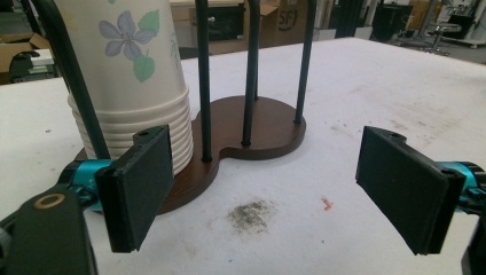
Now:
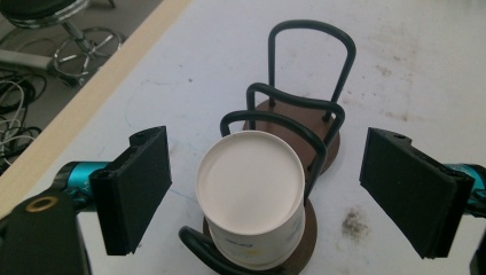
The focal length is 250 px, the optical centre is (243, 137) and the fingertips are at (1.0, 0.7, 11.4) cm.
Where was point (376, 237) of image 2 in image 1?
[266, 242]
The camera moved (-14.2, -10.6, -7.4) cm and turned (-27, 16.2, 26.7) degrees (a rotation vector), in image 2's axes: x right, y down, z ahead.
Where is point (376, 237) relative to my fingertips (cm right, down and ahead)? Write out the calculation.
In image 1: (266, 242)
Lens distortion: small
With the camera's turn undone = (266, 242) rotated by (27, -16.2, -26.7) degrees = (212, 118)
Parallax in x = 212 − 376 = -164 px
Pixels from centre = 212 − 243 = -31 px
Depth = (focal length × move right − pixels from centre × move ahead) / parallax = (250 × (-14.2) − (-31) × (-7.4)) / (-164) = (-3550 − 229.4) / (-164) = -3779.4 / (-164) = 23.0 cm
Right of the camera ≈ 12.4 cm
Down from the camera ≈ 9.4 cm
Offset = (right, down, depth) − fingertips = (12.4, 9.4, 23.0) − (1.0, 0.7, 11.4) = (11.4, 8.7, 11.6) cm
Is that point where the fingertips would close? no
